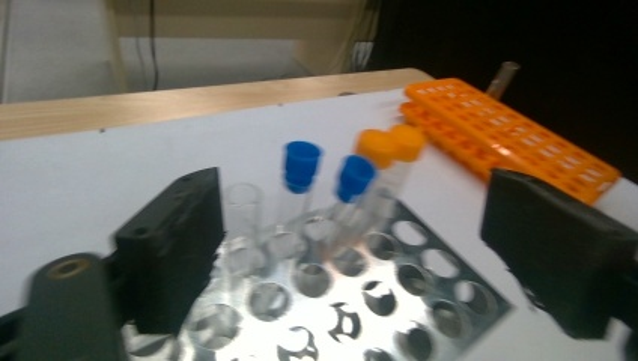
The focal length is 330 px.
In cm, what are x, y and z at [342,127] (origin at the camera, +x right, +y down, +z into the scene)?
(3.0, -6.8, 41.4)

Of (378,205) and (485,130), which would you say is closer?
(378,205)

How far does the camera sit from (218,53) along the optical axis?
207.3 cm

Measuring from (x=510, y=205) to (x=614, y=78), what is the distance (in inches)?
44.38

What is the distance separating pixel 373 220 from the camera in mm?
194

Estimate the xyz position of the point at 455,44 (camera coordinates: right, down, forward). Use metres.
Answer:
(0.528, -0.529, 1.259)

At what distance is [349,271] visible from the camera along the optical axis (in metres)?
0.16

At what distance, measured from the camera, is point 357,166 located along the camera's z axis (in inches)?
5.78

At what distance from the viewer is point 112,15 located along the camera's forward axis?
48.15 inches

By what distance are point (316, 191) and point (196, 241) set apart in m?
0.24

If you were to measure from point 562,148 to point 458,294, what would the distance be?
32.6 centimetres

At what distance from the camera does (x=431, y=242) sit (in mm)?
190

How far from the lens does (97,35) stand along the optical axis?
200.4cm

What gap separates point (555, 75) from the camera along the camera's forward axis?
0.99m

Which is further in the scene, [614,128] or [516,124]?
[614,128]

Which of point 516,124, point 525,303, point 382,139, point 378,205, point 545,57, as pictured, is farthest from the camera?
point 545,57

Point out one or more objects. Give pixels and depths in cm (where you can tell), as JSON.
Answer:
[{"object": "orange rack", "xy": [512, 125], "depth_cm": 40.7}, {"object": "shiny metal rack", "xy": [379, 300], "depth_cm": 15.4}, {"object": "clear uncapped tube", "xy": [243, 215]}]

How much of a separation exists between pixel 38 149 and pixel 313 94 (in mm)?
345
